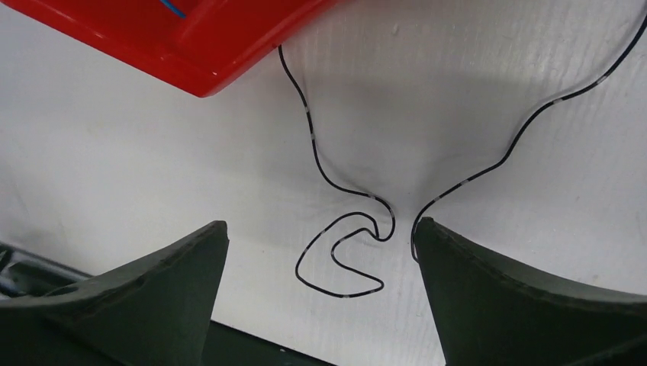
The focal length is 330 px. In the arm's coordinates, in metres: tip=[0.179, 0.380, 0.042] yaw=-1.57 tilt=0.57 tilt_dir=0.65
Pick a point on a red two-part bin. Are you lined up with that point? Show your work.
Red two-part bin: at (196, 49)
Going straight down, the gripper lands at: (339, 200)
Gap right in the image ≈ -0.037 m
Gap up in the image ≈ 0.075 m
Image right, in the arm's axes = (cos(yaw), sin(yaw)) = (cos(-1.57), sin(-1.57)) = (0.001, -1.000)
Image up, in the arm's axes = (-sin(yaw), cos(yaw)) = (1.000, 0.001)
Move = gap right × image right + gap up × image up = -0.037 × (0.001, -1.000) + 0.075 × (1.000, 0.001) = (0.075, 0.037) m
Target = tip + move = (0.179, 0.380) + (0.075, 0.037) = (0.254, 0.417) m
Length of the move = √(0.075² + 0.037²) = 0.084 m
Lined up (within 0.02 m)? 0.084 ≥ 0.02, so no
